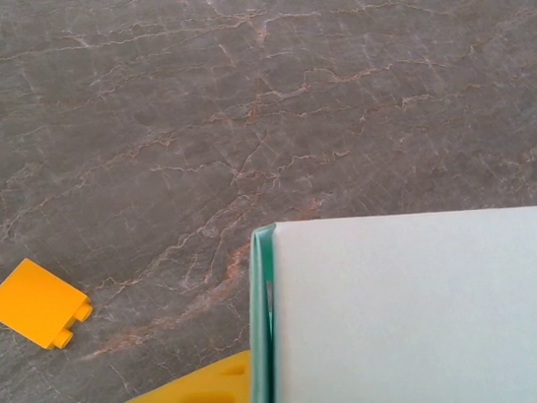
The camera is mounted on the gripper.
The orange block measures 4 cm across.
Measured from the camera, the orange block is 20 cm away.
